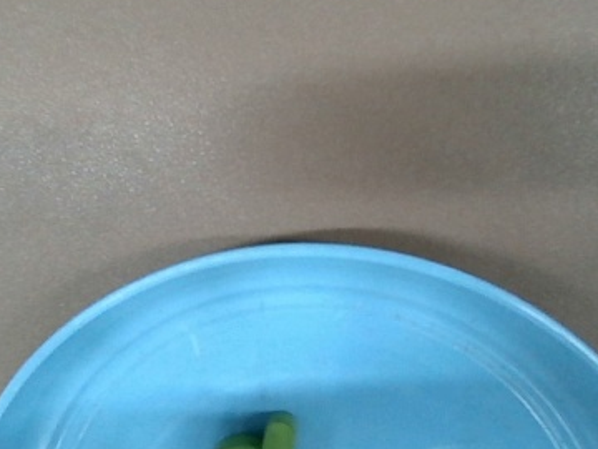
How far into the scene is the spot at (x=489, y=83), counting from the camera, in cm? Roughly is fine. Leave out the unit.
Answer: 17
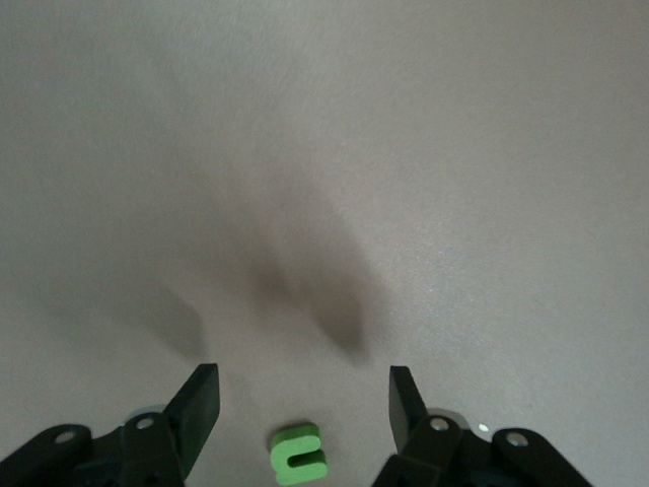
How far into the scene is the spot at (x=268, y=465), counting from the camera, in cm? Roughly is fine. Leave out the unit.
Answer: 18
